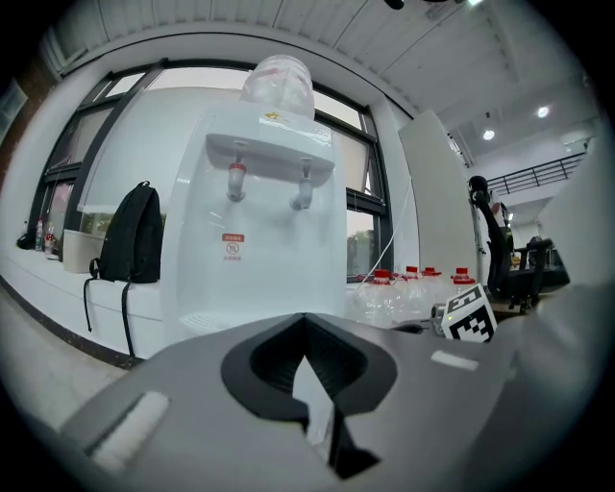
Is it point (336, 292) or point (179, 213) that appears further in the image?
point (336, 292)

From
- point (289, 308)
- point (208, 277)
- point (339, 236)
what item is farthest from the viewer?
point (339, 236)

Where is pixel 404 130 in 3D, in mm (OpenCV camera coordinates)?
(975, -1133, 1049)

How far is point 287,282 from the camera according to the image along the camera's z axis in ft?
0.794

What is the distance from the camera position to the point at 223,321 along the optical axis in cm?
17.5

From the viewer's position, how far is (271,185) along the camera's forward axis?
250 mm

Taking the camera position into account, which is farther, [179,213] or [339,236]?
[339,236]

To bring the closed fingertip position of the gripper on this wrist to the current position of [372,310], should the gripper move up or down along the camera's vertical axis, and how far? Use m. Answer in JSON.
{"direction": "down", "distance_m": 0.221}

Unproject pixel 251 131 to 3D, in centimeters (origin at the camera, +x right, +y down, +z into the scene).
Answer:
(-9.3, -19.5, 20.4)

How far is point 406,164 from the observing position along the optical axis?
1068mm

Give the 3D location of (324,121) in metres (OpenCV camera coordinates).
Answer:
(0.180, -1.175, 1.136)

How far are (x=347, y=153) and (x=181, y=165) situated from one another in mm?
1532

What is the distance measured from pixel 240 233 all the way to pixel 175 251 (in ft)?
0.327

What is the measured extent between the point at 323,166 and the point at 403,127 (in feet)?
5.242

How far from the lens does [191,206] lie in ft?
0.588

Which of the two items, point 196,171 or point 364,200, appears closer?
point 196,171

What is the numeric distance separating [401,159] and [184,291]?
1.687 m

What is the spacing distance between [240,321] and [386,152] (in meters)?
1.811

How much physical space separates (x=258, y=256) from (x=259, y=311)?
0.091 metres

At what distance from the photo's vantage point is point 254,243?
22.9cm

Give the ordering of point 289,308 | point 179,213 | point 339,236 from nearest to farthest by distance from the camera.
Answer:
1. point 179,213
2. point 289,308
3. point 339,236

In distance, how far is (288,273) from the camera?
0.245m

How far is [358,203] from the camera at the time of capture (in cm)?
113.8

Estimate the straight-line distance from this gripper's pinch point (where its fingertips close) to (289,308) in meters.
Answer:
0.143

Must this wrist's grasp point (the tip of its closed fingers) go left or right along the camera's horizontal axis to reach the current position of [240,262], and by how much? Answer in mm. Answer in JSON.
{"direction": "left", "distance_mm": 110}

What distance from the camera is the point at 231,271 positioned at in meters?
0.210

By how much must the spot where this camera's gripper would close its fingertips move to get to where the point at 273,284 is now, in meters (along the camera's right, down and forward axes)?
(-0.061, 0.014, 0.123)
